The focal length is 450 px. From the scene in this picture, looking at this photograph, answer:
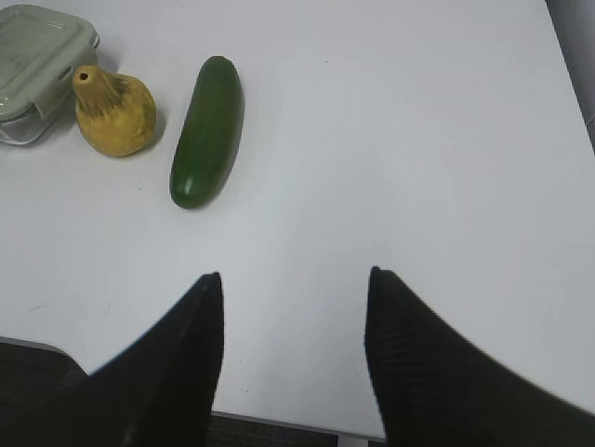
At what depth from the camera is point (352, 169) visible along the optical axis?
438 millimetres

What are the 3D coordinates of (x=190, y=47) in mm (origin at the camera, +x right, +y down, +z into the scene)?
(-122, -176, 511)

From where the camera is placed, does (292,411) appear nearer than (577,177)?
Yes

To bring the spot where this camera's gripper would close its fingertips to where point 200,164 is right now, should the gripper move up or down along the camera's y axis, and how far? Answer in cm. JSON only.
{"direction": "up", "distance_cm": 6.1}

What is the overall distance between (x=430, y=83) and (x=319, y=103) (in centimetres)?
13.5

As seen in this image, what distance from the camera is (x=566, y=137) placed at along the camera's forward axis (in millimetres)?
489

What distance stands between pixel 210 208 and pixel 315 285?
11.5 centimetres

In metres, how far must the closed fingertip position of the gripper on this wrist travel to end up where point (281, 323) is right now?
0.237

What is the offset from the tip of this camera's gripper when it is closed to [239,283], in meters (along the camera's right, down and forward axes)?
(-0.047, 0.036, 0.243)

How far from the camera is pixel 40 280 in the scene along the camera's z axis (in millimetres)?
350

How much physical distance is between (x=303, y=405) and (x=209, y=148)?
0.714 feet

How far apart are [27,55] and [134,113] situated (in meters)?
0.105

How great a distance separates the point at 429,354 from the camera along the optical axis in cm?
7.9

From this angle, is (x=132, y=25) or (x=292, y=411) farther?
(x=132, y=25)

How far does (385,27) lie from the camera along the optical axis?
56.6 centimetres

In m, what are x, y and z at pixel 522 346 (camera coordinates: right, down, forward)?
(0.173, 0.109, 0.357)

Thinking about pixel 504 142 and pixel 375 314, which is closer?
pixel 375 314

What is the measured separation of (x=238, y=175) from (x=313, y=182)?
0.070 meters

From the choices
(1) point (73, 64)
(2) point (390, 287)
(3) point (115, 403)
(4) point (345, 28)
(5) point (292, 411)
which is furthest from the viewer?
(4) point (345, 28)

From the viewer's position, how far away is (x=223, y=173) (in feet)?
1.324

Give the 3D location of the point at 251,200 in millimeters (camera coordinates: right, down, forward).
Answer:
(-43, -5, 409)

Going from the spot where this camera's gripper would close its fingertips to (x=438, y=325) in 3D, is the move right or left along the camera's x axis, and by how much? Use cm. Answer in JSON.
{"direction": "right", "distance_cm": 2.8}

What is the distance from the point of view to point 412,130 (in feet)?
1.557

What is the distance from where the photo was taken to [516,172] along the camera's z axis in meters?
0.455

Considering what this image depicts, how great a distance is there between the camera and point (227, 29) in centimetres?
53.6

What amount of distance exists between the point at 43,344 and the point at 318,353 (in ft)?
0.645

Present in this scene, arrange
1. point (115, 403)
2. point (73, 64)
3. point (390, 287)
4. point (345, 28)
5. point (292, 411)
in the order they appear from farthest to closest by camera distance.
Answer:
1. point (345, 28)
2. point (73, 64)
3. point (292, 411)
4. point (390, 287)
5. point (115, 403)
